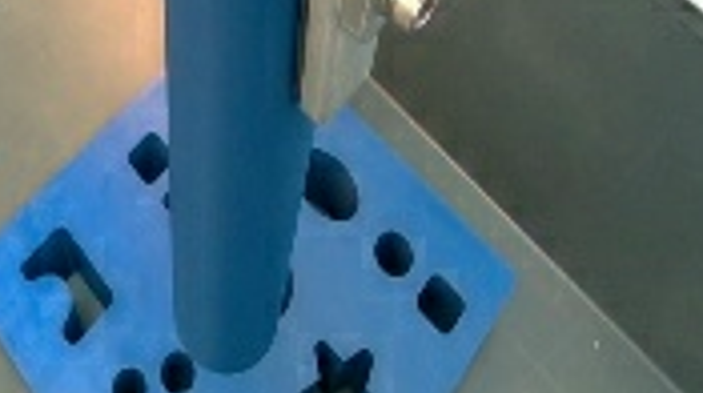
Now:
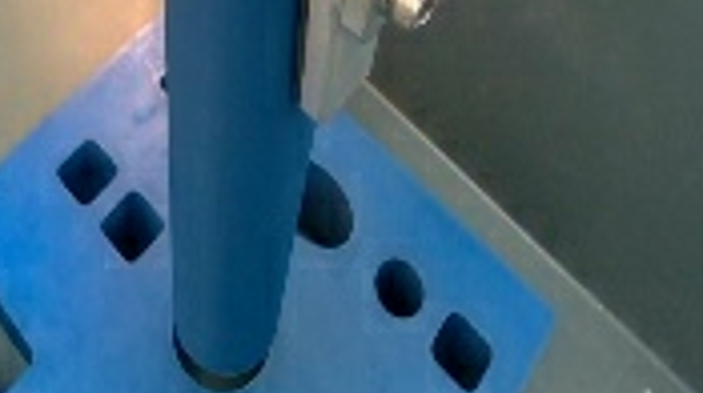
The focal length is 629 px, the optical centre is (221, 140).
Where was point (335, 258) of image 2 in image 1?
[343, 229]
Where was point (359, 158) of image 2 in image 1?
[365, 150]
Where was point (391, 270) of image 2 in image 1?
[388, 239]
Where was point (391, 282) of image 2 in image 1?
[389, 249]
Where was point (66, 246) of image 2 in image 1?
[136, 215]
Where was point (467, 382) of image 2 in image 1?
[444, 327]
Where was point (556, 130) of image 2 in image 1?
[528, 130]
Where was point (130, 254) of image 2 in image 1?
hidden
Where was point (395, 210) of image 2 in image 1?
[393, 193]
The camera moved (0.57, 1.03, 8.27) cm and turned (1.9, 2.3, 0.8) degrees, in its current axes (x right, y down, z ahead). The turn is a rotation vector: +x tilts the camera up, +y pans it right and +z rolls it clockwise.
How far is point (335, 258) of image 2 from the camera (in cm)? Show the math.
Match in image 1: (343, 229)
Lens distortion: small, but non-square pixels can throw off triangulation
Estimated depth ≈ 28.8 cm
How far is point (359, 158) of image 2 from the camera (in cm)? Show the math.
Match in image 1: (365, 150)
Lens distortion: small
Without the rotation = (365, 150) rotated by (-1.9, -2.3, -0.8) degrees = (339, 169)
Shift in x = 339 - 359 = -20 px
Pixels from centre = 339 - 221 = 118 px
Depth = (focal length * move right - pixels from centre * move ahead) / shift = (629 * 0.57 - 118 * 8.27) / (-20) = (358.53 - 975.86) / (-20) = -617.33 / (-20) = 30.9 cm
